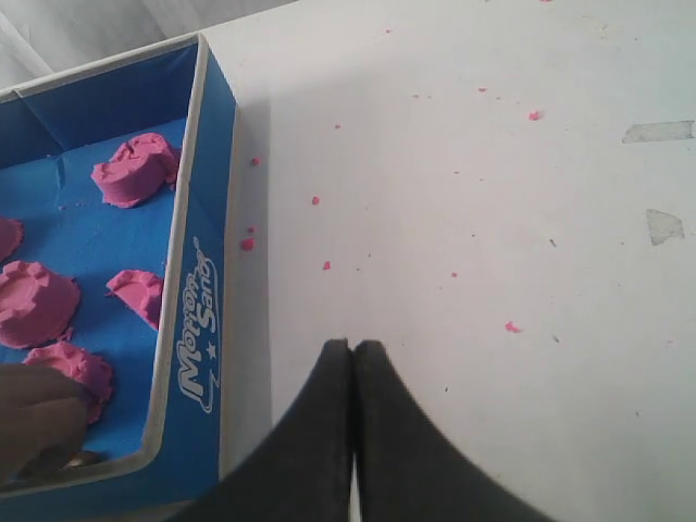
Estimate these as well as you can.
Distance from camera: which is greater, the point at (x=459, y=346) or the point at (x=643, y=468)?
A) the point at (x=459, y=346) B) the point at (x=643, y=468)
A
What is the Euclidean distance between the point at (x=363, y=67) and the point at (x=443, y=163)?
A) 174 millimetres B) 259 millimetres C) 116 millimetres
A
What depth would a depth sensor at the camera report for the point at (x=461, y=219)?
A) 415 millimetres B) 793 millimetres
A
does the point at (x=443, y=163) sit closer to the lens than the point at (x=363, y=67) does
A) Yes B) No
A
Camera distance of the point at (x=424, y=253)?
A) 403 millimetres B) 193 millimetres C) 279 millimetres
A
